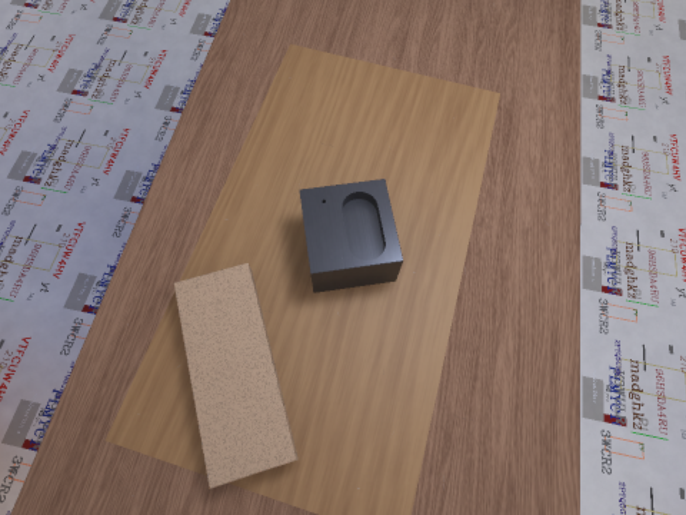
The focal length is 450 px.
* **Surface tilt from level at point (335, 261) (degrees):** 0
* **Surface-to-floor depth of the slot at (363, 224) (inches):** 0.7
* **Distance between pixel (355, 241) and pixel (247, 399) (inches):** 8.3
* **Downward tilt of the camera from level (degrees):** 67
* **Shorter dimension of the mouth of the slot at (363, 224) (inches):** 1.7
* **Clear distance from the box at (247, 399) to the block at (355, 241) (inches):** 2.6
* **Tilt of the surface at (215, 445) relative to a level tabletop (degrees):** 0
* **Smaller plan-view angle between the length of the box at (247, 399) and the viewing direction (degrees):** 19
